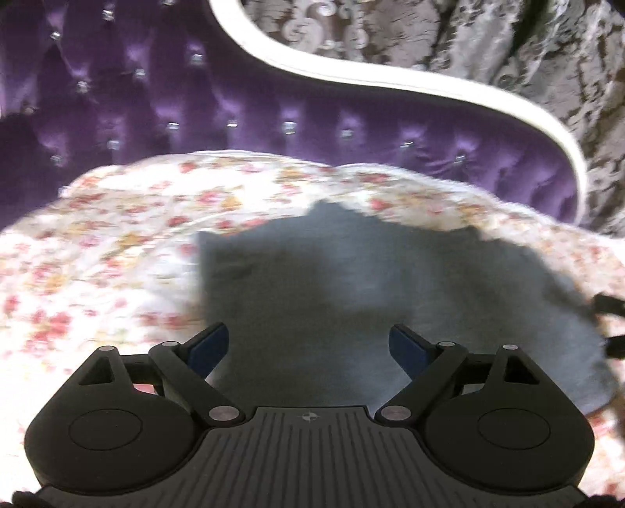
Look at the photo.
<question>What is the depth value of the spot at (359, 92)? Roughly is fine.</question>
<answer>39 centimeters.</answer>
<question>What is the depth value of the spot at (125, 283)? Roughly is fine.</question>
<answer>21 centimeters.</answer>
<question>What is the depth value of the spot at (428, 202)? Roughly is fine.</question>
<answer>37 centimeters.</answer>
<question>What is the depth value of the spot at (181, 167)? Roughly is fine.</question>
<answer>34 centimeters.</answer>
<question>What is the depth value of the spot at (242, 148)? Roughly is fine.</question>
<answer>43 centimeters.</answer>
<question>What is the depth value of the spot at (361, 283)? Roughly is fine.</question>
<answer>24 centimeters.</answer>
